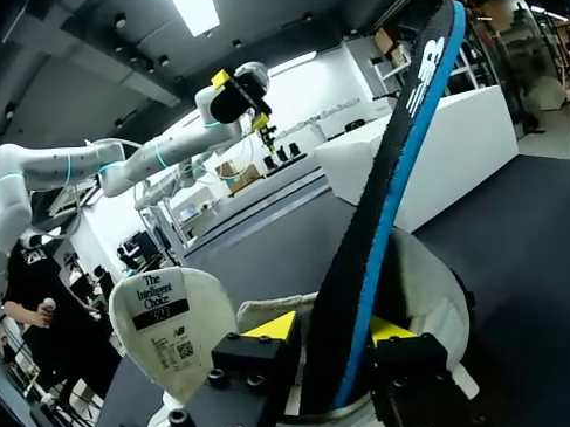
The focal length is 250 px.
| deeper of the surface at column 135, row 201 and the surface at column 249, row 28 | the surface at column 249, row 28 |
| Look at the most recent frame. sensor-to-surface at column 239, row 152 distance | 14.9 ft |
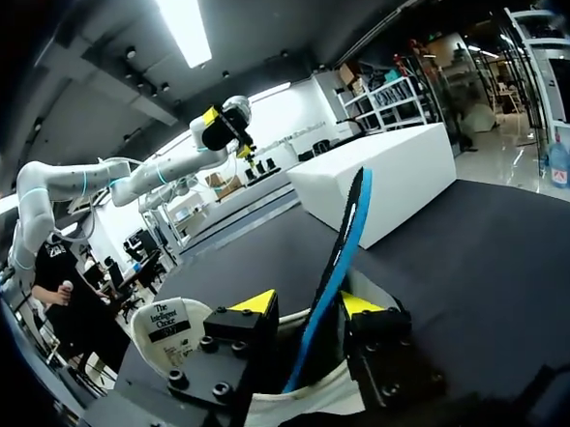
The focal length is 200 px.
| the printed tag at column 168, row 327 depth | 0.4 ft |
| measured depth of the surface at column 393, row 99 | 8.8 ft |
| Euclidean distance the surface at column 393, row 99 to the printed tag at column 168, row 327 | 12.4 ft |
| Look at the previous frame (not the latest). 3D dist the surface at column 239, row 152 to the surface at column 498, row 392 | 15.5 ft |
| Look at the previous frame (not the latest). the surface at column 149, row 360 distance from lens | 0.4 ft |
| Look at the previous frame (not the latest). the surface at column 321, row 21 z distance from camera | 13.1 ft |
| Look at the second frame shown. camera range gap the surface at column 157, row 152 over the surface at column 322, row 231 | 11.9 ft |
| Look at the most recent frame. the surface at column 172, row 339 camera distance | 0.4 ft |
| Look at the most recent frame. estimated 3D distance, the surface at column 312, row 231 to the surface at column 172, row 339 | 1.4 ft |
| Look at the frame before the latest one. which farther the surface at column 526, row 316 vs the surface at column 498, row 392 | the surface at column 526, row 316 |
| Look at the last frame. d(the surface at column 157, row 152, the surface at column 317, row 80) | 14.1 ft |
